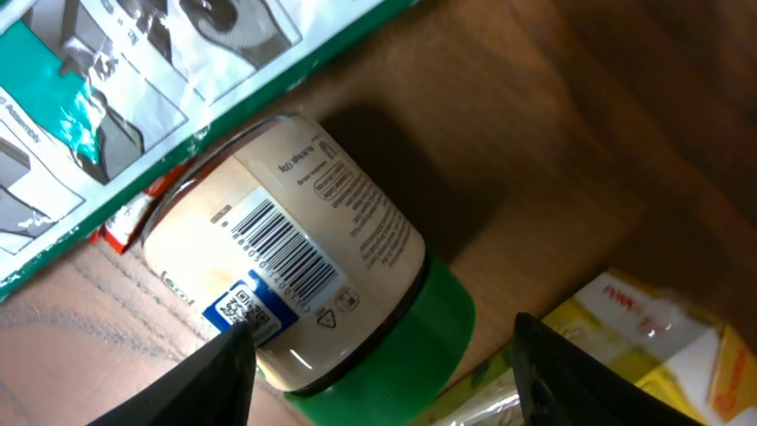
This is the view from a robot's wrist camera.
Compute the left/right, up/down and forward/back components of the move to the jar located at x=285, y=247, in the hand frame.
Left: 0.022m, then up: 0.022m, then forward: 0.012m
